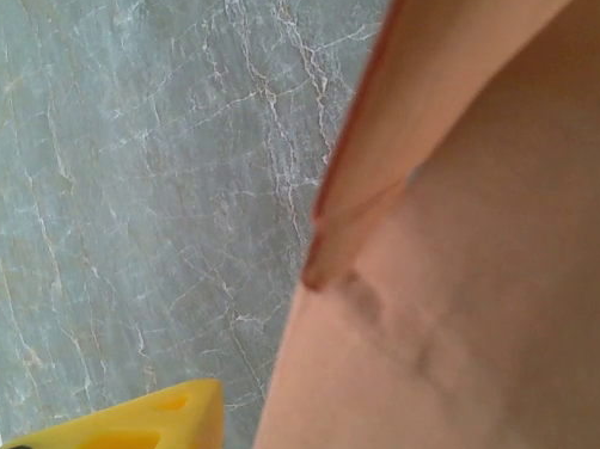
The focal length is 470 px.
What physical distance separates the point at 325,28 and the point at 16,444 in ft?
0.400

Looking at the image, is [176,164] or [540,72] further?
[176,164]

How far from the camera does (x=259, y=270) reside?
0.168 m

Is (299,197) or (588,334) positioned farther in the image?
(299,197)

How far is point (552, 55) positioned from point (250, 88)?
0.089 metres

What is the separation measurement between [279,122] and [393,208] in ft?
0.155

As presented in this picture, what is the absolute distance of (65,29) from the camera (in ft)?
0.680

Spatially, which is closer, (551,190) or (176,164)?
(551,190)

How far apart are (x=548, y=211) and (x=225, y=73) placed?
0.356 ft

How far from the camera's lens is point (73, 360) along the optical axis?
0.863ft

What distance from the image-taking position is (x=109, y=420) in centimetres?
7.1

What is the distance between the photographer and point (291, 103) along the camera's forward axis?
0.147 metres

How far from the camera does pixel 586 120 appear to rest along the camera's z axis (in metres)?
0.098

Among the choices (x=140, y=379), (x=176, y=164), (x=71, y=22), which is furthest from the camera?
(x=140, y=379)

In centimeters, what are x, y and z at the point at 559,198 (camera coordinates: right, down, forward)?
(5.6, -0.6, 10.2)

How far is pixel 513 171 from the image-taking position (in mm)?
108

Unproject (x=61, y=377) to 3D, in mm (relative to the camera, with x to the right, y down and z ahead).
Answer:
(-144, 93, 277)

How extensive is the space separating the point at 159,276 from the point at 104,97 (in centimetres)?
8.1

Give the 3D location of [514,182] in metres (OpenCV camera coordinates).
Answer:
(0.049, -0.010, 0.108)

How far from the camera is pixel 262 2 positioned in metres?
0.146

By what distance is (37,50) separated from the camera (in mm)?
224

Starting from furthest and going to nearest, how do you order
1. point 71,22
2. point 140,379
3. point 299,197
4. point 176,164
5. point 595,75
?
point 140,379
point 71,22
point 176,164
point 299,197
point 595,75
